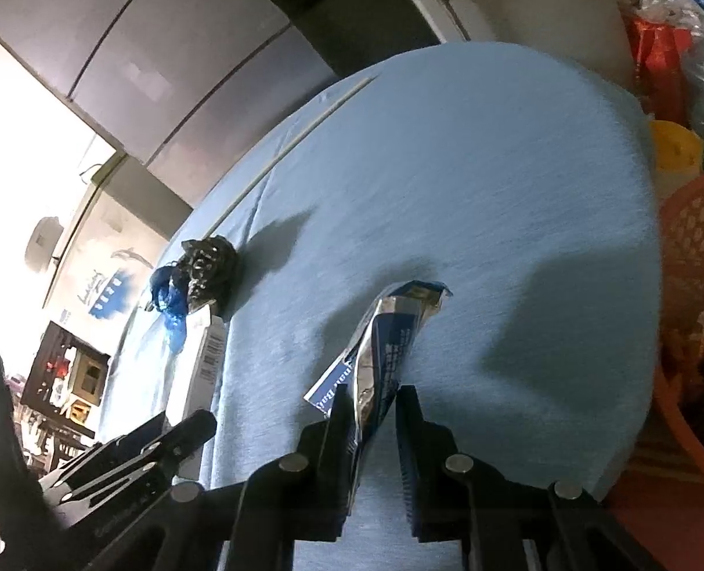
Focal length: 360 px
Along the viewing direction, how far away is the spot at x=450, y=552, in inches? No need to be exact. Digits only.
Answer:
5
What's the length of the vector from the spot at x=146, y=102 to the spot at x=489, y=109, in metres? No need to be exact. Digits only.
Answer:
0.85
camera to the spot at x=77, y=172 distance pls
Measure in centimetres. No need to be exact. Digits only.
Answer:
145
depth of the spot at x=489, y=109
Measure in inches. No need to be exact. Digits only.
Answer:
11
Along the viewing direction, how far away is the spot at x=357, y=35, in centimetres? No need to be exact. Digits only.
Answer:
116
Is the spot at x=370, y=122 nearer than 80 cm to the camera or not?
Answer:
yes
